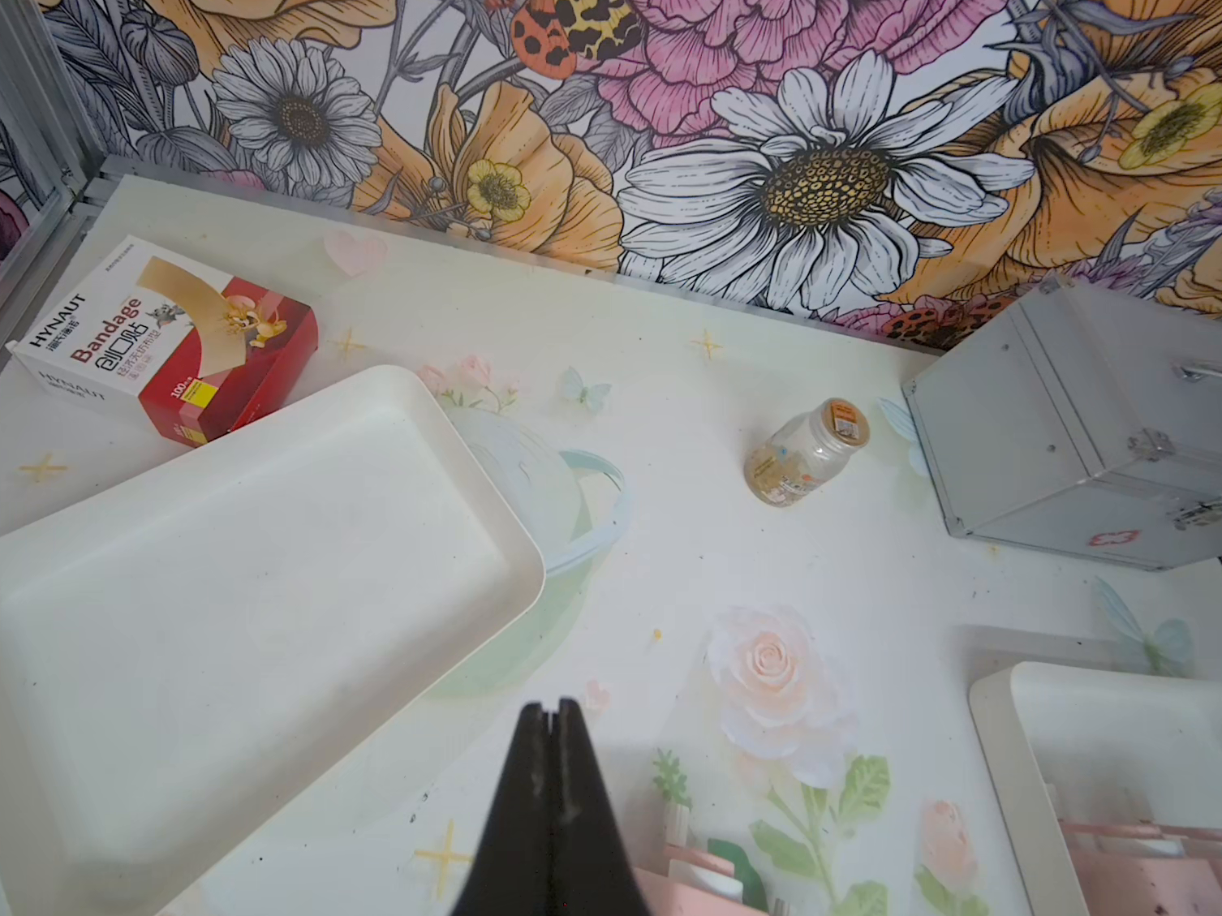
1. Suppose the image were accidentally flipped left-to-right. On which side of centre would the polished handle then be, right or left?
left
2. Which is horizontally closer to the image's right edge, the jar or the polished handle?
the polished handle
